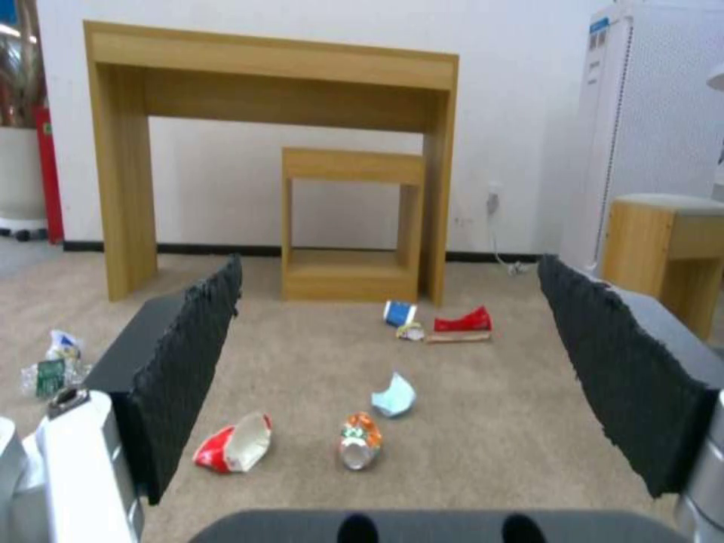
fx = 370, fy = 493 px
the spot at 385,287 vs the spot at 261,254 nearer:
The spot at 385,287.
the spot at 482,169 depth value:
2.1m.
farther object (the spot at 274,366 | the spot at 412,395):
The spot at 274,366.
